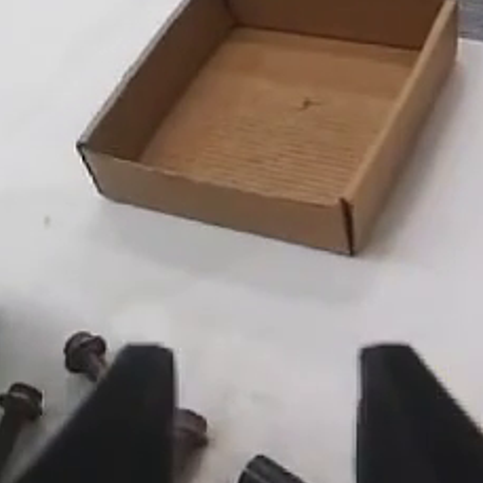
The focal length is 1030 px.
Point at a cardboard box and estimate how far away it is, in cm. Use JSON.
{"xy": [268, 117], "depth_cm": 56.9}
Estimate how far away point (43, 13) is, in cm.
69.1
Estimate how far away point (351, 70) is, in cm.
58.4
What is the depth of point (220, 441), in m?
0.432
